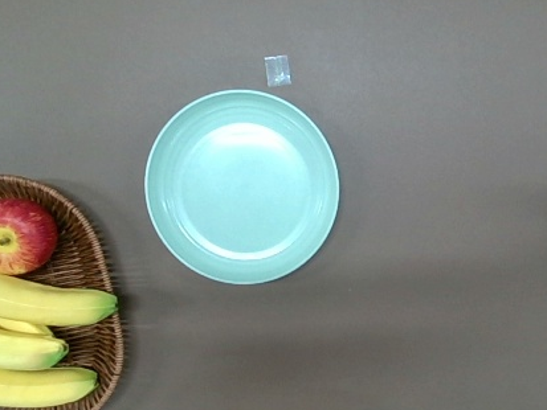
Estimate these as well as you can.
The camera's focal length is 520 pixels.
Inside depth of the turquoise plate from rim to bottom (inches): 0.7
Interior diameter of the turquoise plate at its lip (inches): 7.3
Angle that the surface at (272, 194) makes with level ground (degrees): 1
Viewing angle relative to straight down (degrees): 6
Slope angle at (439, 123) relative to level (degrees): 0
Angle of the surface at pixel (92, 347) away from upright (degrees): 76
